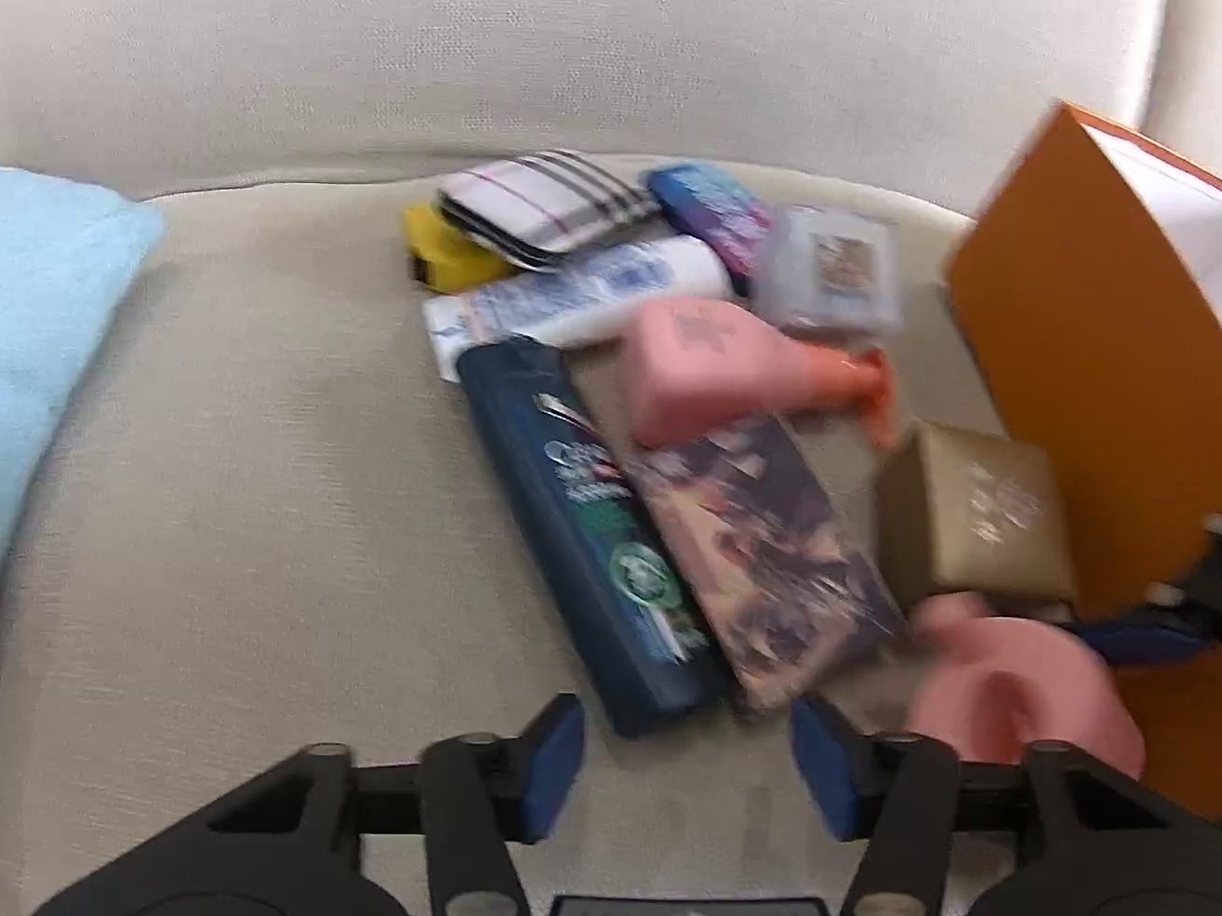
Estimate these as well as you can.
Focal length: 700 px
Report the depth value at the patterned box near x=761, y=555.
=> 21.7 centimeters.
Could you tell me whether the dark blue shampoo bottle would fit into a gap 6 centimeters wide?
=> Yes.
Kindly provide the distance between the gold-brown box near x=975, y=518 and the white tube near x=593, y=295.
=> 15.6 centimeters.
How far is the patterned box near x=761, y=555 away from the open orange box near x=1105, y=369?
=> 15.3 centimeters.
